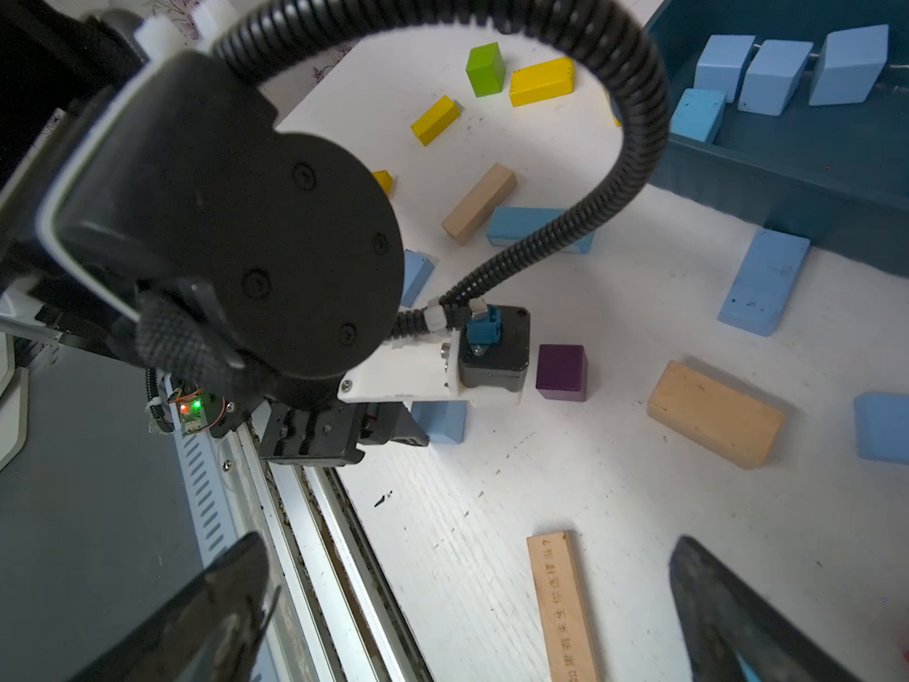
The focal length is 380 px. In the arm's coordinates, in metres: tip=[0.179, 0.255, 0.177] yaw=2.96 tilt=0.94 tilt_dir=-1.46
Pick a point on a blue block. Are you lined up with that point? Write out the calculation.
Blue block: pixel (758, 295)
Going straight down, the gripper lands at: (565, 540)
Offset right in the image ≈ 0.129 m
Offset up in the image ≈ 0.129 m
Image right, in the arm's axes = (cos(yaw), sin(yaw)) = (cos(2.96), sin(2.96)) = (-0.984, 0.181)
Image up, in the arm's axes = (-sin(yaw), cos(yaw)) = (-0.181, -0.984)
Move = offset right × image right + offset up × image up = 0.129 × (-0.984, 0.181) + 0.129 × (-0.181, -0.984) = (-0.150, -0.104) m
New position = tip + move = (0.179, 0.255) + (-0.150, -0.104) = (0.029, 0.151) m
Distance to move = √((-0.150)² + (-0.104)²) = 0.183 m
Lined up (within 0.02 m)? 0.183 ≥ 0.02, so no
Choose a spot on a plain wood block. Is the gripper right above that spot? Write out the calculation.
Plain wood block: pixel (727, 421)
Going straight down, the gripper lands at: (565, 540)
Offset right in the image ≈ 0.093 m
Offset up in the image ≈ 0.057 m
Image right, in the arm's axes = (cos(yaw), sin(yaw)) = (cos(2.96), sin(2.96)) = (-0.984, 0.181)
Image up, in the arm's axes = (-sin(yaw), cos(yaw)) = (-0.181, -0.984)
Move = offset right × image right + offset up × image up = 0.093 × (-0.984, 0.181) + 0.057 × (-0.181, -0.984) = (-0.102, -0.039) m
New position = tip + move = (0.179, 0.255) + (-0.102, -0.039) = (0.077, 0.216) m
Distance to move = √((-0.102)² + (-0.039)²) = 0.109 m
Lined up (within 0.02 m)? 0.109 ≥ 0.02, so no
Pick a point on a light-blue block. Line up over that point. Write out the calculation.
Light-blue block: pixel (902, 433)
Going straight down, the gripper lands at: (565, 540)
Offset right in the image ≈ 0.170 m
Offset up in the image ≈ 0.049 m
Image right, in the arm's axes = (cos(yaw), sin(yaw)) = (cos(2.96), sin(2.96)) = (-0.984, 0.181)
Image up, in the arm's axes = (-sin(yaw), cos(yaw)) = (-0.181, -0.984)
Move = offset right × image right + offset up × image up = 0.170 × (-0.984, 0.181) + 0.049 × (-0.181, -0.984) = (-0.176, -0.017) m
New position = tip + move = (0.179, 0.255) + (-0.176, -0.017) = (0.003, 0.238) m
Distance to move = √((-0.176)² + (-0.017)²) = 0.177 m
Lined up before the move (within 0.02 m)? 0.177 ≥ 0.02, so no
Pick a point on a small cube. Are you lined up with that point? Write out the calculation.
Small cube: pixel (564, 362)
Going straight down, the gripper lands at: (565, 540)
Offset right in the image ≈ 0.010 m
Offset up in the image ≈ 0.098 m
Image right, in the arm's axes = (cos(yaw), sin(yaw)) = (cos(2.96), sin(2.96)) = (-0.984, 0.181)
Image up, in the arm's axes = (-sin(yaw), cos(yaw)) = (-0.181, -0.984)
Move = offset right × image right + offset up × image up = 0.010 × (-0.984, 0.181) + 0.098 × (-0.181, -0.984) = (-0.028, -0.095) m
New position = tip + move = (0.179, 0.255) + (-0.028, -0.095) = (0.151, 0.160) m
Distance to move = √((-0.028)² + (-0.095)²) = 0.099 m
Lined up (within 0.02 m)? 0.099 ≥ 0.02, so no
